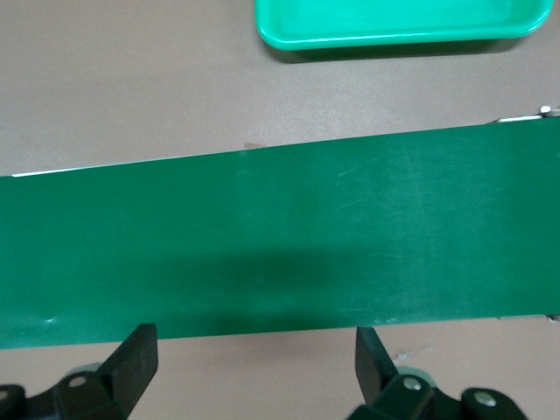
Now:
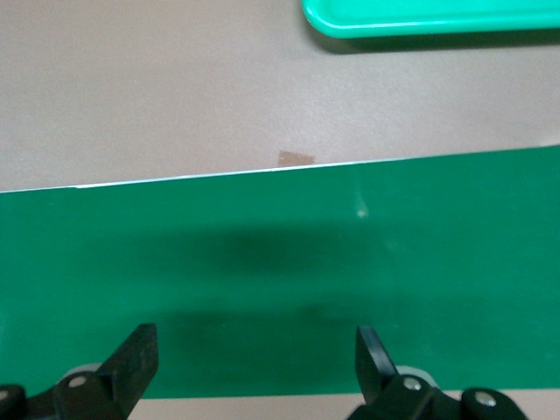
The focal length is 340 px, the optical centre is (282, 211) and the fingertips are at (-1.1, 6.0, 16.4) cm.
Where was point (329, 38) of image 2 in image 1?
[279, 51]
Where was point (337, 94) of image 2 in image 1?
[289, 96]
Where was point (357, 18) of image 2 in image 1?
[302, 34]
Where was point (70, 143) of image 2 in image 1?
[71, 138]
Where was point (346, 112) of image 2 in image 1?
[297, 110]
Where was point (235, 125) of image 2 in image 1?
[207, 122]
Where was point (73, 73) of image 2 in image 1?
[71, 81]
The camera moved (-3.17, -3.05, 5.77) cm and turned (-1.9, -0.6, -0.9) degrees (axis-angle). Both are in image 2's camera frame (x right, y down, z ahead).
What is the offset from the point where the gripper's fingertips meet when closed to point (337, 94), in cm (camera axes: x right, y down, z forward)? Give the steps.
Match in image 1: (289, 96)
Lens distortion: small
Without the rotation = (289, 96) rotated by (1.9, 0.6, 0.9) degrees = (295, 83)
Parallax in x = 295 - 337 = -42 px
Pixels from centre = 295 - 282 = 13 px
Depth = (focal length * move right - pixels from centre * move ahead) / parallax = (340 * (-3.17) - 13 * 5.77) / (-42) = (-1077.8 - 75.01) / (-42) = -1152.81 / (-42) = 27.4 cm
Right of the camera = (x - centre x) * depth / focal length = (337 - 282) * 27.4 / 340 = 4.4 cm
Down from the camera = (y - centre y) * depth / focal length = (94 - 211) * 27.4 / 340 = -9.4 cm
Offset = (right, down, depth) - fingertips = (4.4, -9.4, 27.4) - (-1.1, 6.0, 16.4) = (5.5, -15.4, 11.0) cm
Between the fingers? no
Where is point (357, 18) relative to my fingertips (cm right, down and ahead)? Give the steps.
Match in image 1: (302, 34)
Lens distortion: small
Without the rotation = (302, 34) rotated by (1.9, 0.6, 0.9) degrees = (309, 20)
Parallax in x = 309 - 357 = -48 px
Pixels from centre = 309 - 282 = 27 px
Depth = (focal length * move right - pixels from centre * move ahead) / parallax = (340 * (-3.17) - 27 * 5.77) / (-48) = (-1077.8 - 155.79) / (-48) = -1233.59 / (-48) = 25.7 cm
Right of the camera: about 5.8 cm
Down from the camera: about -14.7 cm
Offset = (right, down, depth) - fingertips = (5.8, -14.7, 25.7) - (-1.1, 6.0, 16.4) = (6.9, -20.7, 9.3) cm
Between the fingers? no
